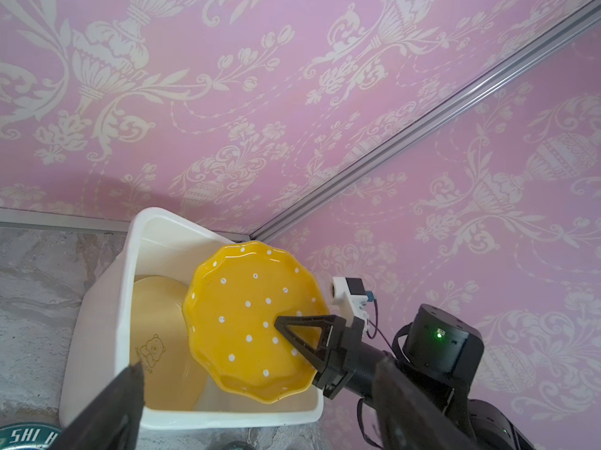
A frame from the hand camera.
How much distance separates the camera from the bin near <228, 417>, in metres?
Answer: 0.316 m
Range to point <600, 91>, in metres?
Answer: 0.619 m
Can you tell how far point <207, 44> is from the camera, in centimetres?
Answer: 32.8 cm
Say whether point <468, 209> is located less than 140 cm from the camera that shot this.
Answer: yes
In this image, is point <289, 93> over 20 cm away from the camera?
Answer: yes
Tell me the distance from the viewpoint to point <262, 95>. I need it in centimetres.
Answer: 43.6 cm
